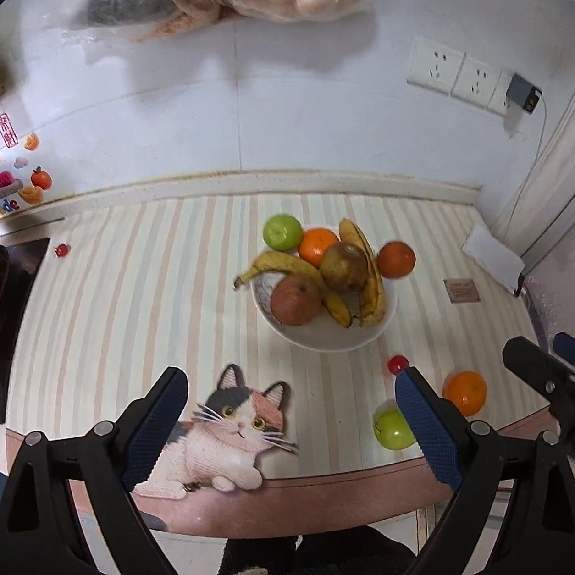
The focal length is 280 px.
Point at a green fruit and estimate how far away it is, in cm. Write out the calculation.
Pixel: (281, 232)
Edge pixels: (262, 232), (302, 232)
Size in pixels = 302 − 262 = 40 px
Physical size ≈ 5.3 cm
Distance from the camera = focal length × physical size ÷ size in pixels = 280 × 5.3 ÷ 40 = 37.1 cm
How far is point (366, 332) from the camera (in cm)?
34.7
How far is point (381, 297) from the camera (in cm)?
35.7
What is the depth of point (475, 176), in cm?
48.8
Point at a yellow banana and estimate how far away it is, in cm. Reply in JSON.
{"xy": [271, 261], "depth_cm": 36.8}
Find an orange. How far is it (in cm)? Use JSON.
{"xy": [465, 389], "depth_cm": 29.7}
